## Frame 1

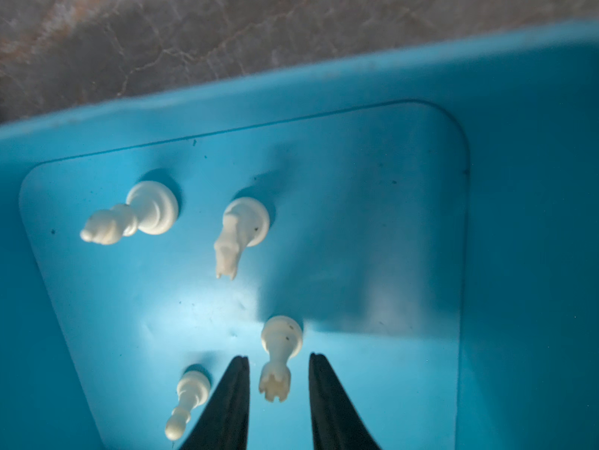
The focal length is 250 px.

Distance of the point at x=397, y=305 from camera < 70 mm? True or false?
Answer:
false
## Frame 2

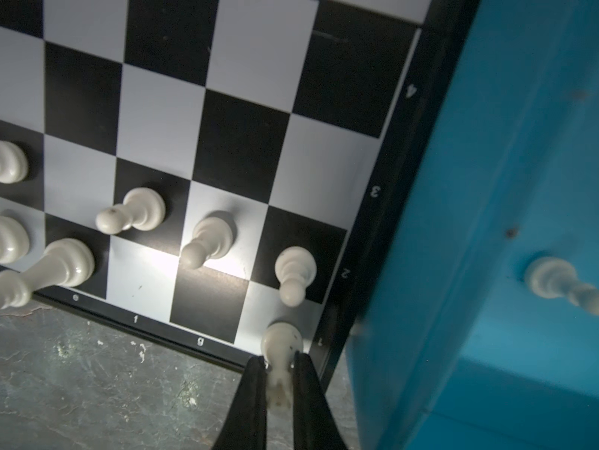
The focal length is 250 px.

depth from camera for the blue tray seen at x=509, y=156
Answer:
55 mm
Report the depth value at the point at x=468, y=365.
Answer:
125 mm
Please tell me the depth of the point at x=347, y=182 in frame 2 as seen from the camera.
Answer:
93 mm
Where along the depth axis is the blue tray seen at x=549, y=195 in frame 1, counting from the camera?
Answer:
61 mm
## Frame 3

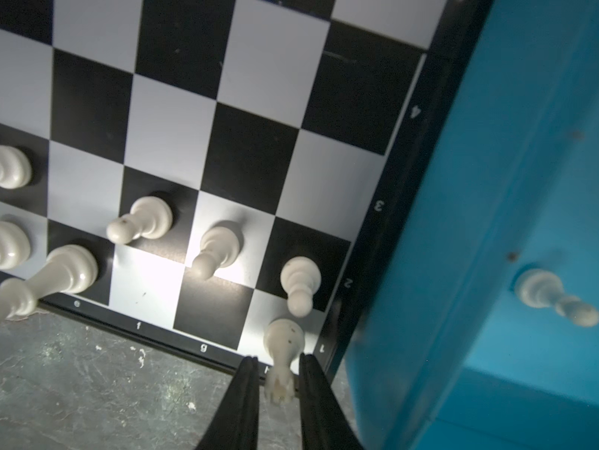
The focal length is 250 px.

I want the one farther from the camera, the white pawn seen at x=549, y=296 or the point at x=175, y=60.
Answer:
the white pawn seen at x=549, y=296
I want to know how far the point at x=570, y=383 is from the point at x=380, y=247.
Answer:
119 mm
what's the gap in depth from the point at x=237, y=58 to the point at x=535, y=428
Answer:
53 mm
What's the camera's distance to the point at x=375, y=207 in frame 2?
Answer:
95 mm
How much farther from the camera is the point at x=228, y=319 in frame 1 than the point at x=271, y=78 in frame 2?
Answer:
26 mm
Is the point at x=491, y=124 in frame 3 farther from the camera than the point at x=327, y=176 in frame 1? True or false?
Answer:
false
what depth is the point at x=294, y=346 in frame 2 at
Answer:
102 mm
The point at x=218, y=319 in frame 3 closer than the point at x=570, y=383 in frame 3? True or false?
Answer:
true
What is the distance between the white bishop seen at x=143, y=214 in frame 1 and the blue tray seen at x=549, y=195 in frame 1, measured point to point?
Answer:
112 mm
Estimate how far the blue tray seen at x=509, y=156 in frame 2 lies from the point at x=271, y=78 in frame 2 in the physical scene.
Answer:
69 mm
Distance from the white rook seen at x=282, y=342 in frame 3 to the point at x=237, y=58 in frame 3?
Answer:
100 mm
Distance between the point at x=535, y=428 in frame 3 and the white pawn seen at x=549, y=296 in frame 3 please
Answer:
77 mm
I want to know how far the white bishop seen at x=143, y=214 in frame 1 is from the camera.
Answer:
84 mm
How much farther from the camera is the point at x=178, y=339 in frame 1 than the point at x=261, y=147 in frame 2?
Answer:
24 mm
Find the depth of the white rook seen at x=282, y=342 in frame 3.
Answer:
101 mm
